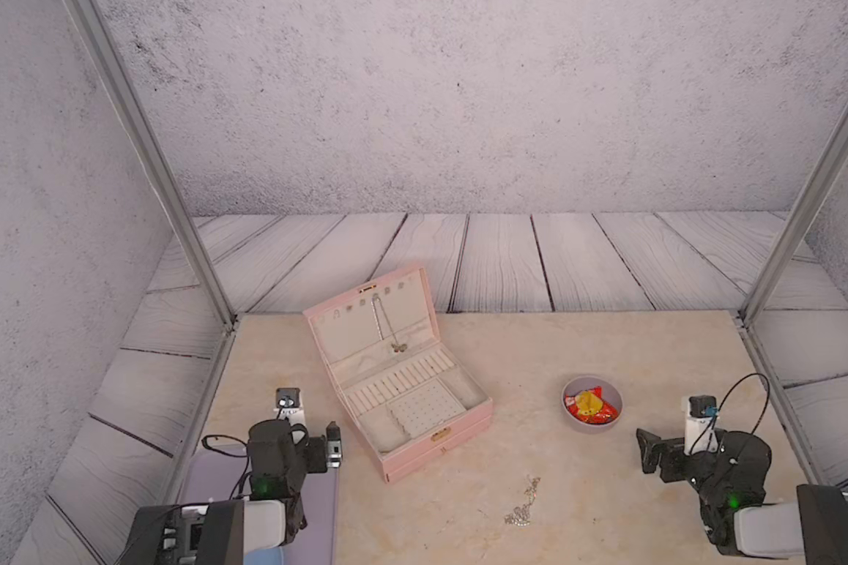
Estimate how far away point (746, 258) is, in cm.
116.3
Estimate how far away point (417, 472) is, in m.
0.980
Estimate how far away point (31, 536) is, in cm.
70.1
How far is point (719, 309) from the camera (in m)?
1.265
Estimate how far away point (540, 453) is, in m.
1.008
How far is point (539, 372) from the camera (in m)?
1.135
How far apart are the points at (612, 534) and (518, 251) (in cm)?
57.6
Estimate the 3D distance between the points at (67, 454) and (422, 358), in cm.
57.6
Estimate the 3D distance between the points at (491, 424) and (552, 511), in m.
0.195
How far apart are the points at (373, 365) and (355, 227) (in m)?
0.286
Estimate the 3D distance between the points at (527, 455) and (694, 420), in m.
0.298
